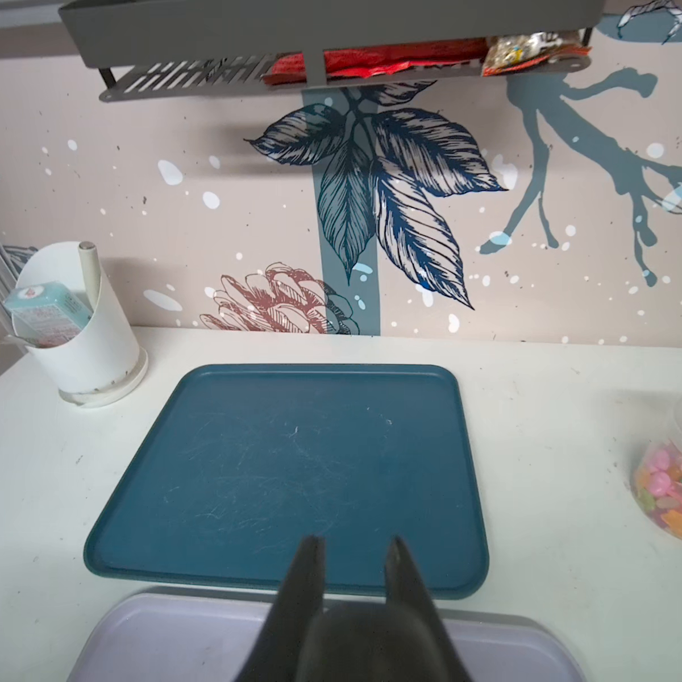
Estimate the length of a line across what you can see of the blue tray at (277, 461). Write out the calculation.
True span ≈ 38.5 cm
Opposite edges: (127, 468), (477, 484)
Span in pixels = √((477 − 127)² + (484 − 468)²) = 350 px
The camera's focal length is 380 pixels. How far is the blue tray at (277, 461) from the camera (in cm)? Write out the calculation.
Depth = focal length × true span ÷ span in pixels = 380 × 38.5 ÷ 350 = 41.8 cm
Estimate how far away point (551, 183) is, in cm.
47.5
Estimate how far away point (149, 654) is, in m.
0.305
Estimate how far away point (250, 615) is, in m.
0.319
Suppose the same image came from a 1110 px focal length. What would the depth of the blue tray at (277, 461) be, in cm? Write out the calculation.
Depth = focal length × true span ÷ span in pixels = 1110 × 38.5 ÷ 350 = 122.1 cm
